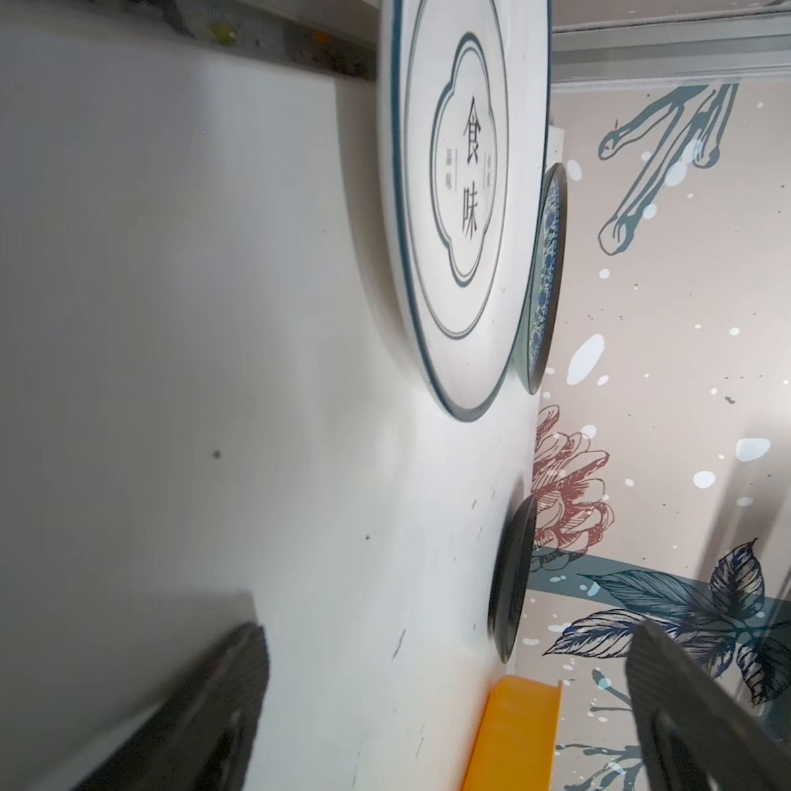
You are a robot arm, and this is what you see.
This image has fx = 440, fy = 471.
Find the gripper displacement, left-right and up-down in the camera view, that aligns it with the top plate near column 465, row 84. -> Right: 0.3 inches / up: 4.2 inches.
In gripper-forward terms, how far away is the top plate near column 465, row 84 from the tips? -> About 4.6 inches.
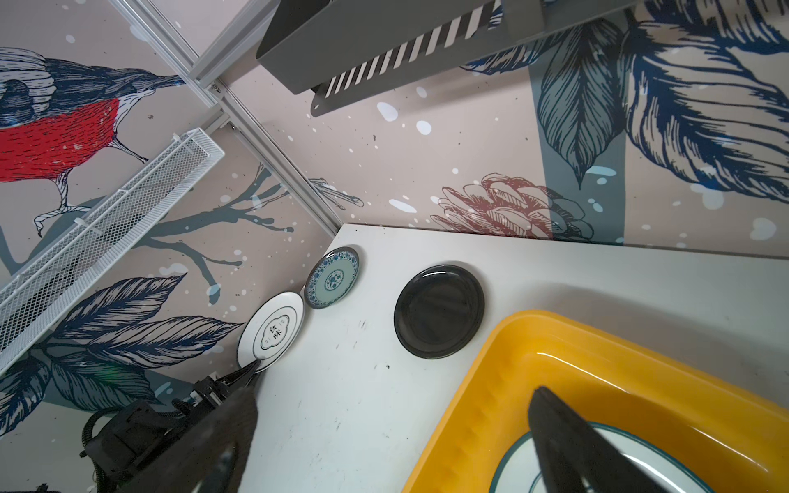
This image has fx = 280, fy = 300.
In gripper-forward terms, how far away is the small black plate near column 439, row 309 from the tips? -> About 11.5 inches.
